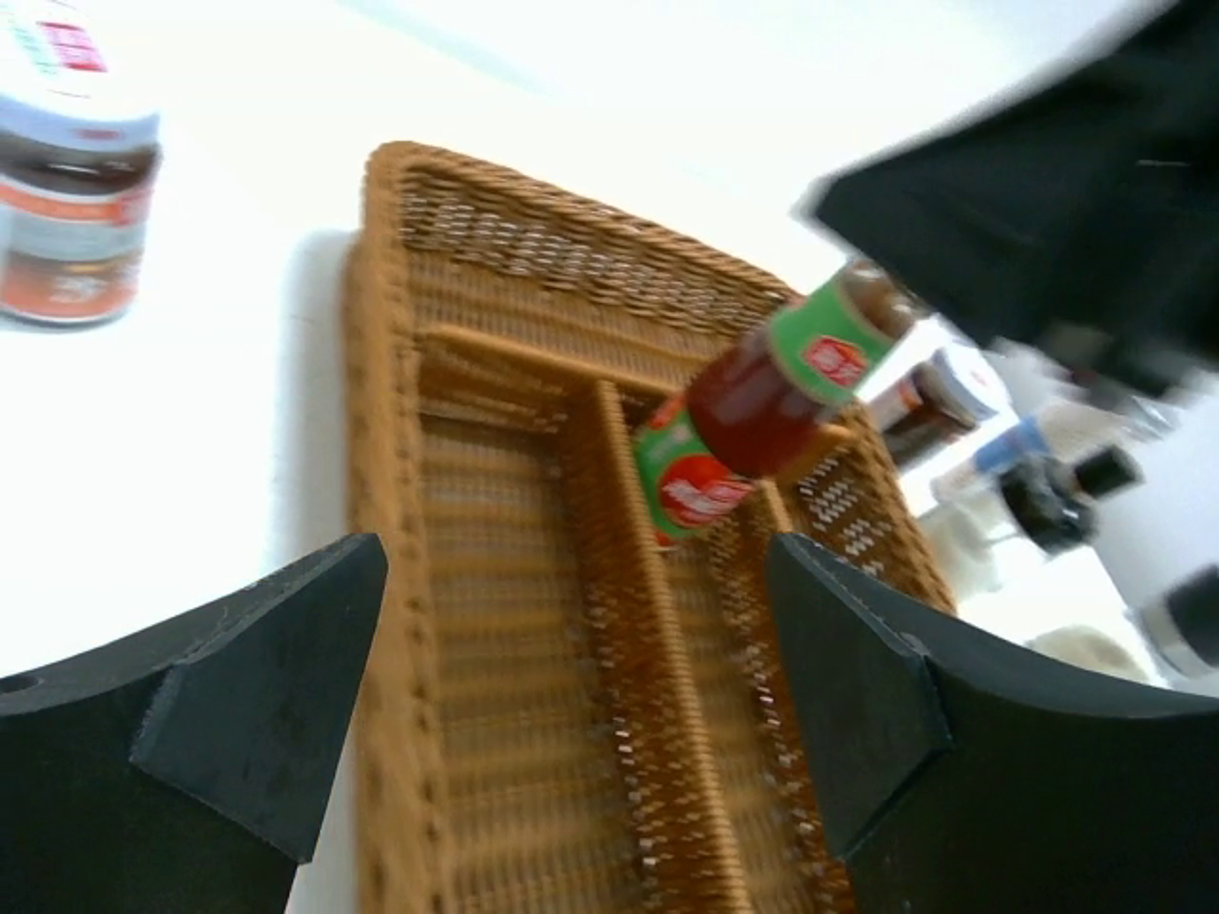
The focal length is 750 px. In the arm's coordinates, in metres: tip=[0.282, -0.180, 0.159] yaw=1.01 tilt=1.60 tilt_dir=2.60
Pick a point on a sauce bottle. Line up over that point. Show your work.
Sauce bottle: pixel (751, 410)
Going straight down, the gripper lands at: (413, 702)
Gap right in the picture ≈ 0.089 m
Gap up in the picture ≈ 0.112 m
Picture right, in the arm's axes = (cos(yaw), sin(yaw)) = (cos(1.01), sin(1.01)) = (0.532, 0.847)
Picture up, in the arm's axes = (-sin(yaw), cos(yaw)) = (-0.847, 0.532)
Move = gap right * picture right + gap up * picture up = 0.089 * (0.532, 0.847) + 0.112 * (-0.847, 0.532) = (-0.048, 0.135) m
Target = tip + move = (0.282, -0.180) + (-0.048, 0.135) = (0.234, -0.045) m
Length of the move = sqrt((-0.048)^2 + 0.135^2) = 0.143 m
Lined up before moving (within 0.02 m)? 0.143 >= 0.02, so no
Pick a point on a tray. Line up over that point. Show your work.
Tray: pixel (578, 741)
Going straight down, the gripper lands at: (413, 702)
Gap right in the picture ≈ 0.082 m
Gap up in the picture ≈ 0.022 m, ignoring height (the point only appears below the landing spot because of the viewpoint)
Picture right, in the arm's axes = (cos(yaw), sin(yaw)) = (cos(1.01), sin(1.01)) = (0.532, 0.847)
Picture up, in the arm's axes = (-sin(yaw), cos(yaw)) = (-0.847, 0.532)
Move = gap right * picture right + gap up * picture up = 0.082 * (0.532, 0.847) + 0.022 * (-0.847, 0.532) = (0.025, 0.081) m
Target = tip + move = (0.282, -0.180) + (0.025, 0.081) = (0.307, -0.099) m
Length of the move = sqrt(0.025^2 + 0.081^2) = 0.085 m
Lined up before moving (within 0.02 m)? 0.085 >= 0.02, so no
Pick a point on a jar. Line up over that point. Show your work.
Jar: pixel (955, 391)
Going straight down, the gripper lands at: (413, 702)
Gap right in the picture ≈ 0.302 m
Gap up in the picture ≈ 0.260 m
Picture right, in the arm's axes = (cos(yaw), sin(yaw)) = (cos(1.01), sin(1.01)) = (0.532, 0.847)
Picture up, in the arm's axes = (-sin(yaw), cos(yaw)) = (-0.847, 0.532)
Move = gap right * picture right + gap up * picture up = 0.302 * (0.532, 0.847) + 0.260 * (-0.847, 0.532) = (-0.060, 0.394) m
Target = tip + move = (0.282, -0.180) + (-0.060, 0.394) = (0.222, 0.214) m
Length of the move = sqrt((-0.060)^2 + 0.394^2) = 0.399 m
Lined up before moving (within 0.02 m)? 0.399 >= 0.02, so no
